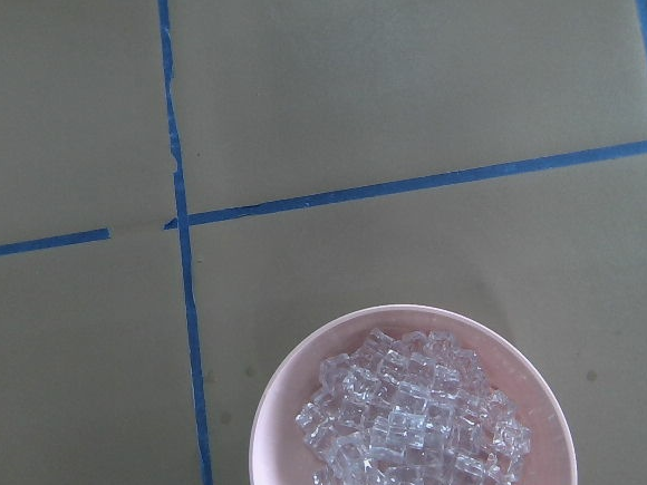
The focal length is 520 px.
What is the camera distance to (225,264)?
0.453m

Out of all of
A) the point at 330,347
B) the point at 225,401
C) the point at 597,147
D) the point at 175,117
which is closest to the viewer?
the point at 330,347

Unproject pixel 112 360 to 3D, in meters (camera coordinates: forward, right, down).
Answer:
(0.465, -0.190, 0.106)

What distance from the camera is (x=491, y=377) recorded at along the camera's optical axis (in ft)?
1.237

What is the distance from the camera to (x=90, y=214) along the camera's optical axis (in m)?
0.479

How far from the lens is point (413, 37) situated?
43.9 centimetres

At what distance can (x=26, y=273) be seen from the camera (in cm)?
48.6

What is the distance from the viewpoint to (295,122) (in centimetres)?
45.2

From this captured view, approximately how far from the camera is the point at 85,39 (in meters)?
0.495

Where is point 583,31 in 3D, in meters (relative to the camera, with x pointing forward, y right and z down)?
(0.415, 0.211, -0.171)

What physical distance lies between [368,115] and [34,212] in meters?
0.326

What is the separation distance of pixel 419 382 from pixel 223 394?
0.173 m

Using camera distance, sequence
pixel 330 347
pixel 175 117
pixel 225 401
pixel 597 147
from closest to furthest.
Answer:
pixel 330 347
pixel 597 147
pixel 225 401
pixel 175 117

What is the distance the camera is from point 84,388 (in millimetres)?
467

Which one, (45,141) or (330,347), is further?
(45,141)

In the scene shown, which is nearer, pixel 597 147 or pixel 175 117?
pixel 597 147

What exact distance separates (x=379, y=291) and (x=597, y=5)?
0.958 feet

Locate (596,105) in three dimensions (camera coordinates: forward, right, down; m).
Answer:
(0.409, 0.218, -0.110)

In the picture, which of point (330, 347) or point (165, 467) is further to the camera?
point (165, 467)

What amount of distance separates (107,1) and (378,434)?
459 millimetres

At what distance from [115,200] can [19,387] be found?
0.640ft

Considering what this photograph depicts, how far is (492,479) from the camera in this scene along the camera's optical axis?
36.1 centimetres

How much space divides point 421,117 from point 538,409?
0.243 m
